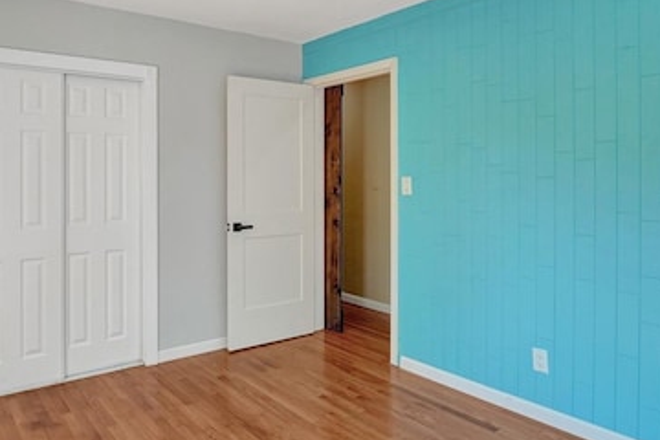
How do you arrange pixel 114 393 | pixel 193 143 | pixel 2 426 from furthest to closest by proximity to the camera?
pixel 193 143 → pixel 114 393 → pixel 2 426

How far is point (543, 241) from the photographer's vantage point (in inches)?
119

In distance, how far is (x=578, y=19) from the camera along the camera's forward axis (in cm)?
278

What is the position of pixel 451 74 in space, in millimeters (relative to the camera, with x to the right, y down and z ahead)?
(729, -926, 3290)

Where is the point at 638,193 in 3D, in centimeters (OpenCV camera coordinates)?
(139, -15, 268)

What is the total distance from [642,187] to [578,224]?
1.09 ft

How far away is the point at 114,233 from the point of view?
10.6 feet

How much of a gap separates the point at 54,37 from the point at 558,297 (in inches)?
128

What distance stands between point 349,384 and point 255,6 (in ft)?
8.22

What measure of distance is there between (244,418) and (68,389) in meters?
1.15

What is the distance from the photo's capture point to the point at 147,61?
10.6 feet

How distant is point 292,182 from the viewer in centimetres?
406

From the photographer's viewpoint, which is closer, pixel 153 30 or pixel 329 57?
pixel 153 30

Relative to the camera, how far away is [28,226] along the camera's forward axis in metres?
2.81

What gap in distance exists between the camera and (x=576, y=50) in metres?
2.80

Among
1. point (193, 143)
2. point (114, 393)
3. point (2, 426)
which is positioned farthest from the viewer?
point (193, 143)

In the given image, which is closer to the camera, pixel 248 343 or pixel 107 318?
pixel 107 318

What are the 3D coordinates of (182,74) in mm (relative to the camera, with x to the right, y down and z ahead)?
(-1069, -1052, 3416)

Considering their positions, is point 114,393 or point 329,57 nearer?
point 114,393

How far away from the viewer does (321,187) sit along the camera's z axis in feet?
14.0

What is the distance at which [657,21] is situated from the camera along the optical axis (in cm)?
255

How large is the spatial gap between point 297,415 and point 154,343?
116 centimetres

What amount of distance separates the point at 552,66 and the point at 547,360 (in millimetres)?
1557
